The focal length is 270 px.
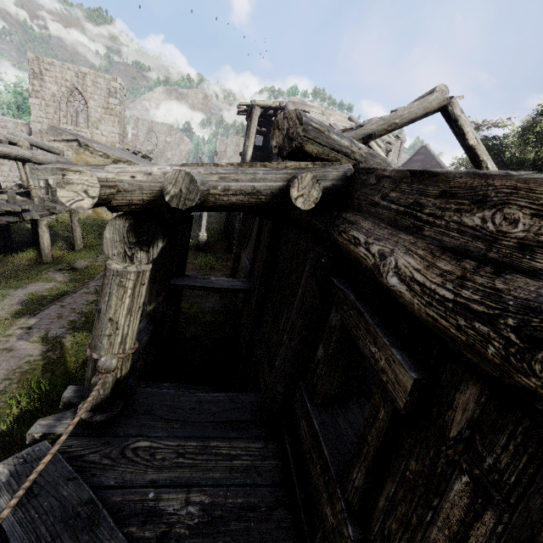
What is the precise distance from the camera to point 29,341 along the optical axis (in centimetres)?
702

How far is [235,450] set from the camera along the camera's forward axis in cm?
297

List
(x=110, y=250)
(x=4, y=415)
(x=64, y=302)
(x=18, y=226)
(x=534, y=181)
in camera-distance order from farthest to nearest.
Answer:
(x=18, y=226), (x=64, y=302), (x=4, y=415), (x=110, y=250), (x=534, y=181)

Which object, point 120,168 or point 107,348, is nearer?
point 120,168

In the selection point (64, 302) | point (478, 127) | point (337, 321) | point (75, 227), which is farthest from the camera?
point (75, 227)

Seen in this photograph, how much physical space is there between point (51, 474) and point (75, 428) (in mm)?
534

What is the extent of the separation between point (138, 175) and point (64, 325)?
25.9 feet

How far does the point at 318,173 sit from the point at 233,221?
59.4 ft

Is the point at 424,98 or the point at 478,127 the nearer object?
the point at 424,98

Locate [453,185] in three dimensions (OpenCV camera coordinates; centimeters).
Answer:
(94, -45, 141)

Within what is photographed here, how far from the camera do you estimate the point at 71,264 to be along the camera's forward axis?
12773 millimetres

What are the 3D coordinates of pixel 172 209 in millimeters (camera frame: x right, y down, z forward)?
(-967, -610, 2656)

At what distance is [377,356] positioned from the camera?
5.64 ft

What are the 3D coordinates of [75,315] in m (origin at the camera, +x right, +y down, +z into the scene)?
(-6.34, 1.41, 8.76)

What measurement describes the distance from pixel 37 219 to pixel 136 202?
47.0ft

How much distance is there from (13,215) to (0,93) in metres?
22.7

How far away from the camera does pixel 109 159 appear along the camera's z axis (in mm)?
3289

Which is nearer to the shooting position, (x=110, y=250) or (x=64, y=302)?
(x=110, y=250)

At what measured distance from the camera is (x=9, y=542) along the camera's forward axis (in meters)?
1.97

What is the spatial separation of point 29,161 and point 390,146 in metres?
20.0

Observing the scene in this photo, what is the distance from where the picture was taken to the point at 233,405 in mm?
3525

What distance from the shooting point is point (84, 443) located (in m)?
2.76

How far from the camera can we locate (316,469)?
2193mm
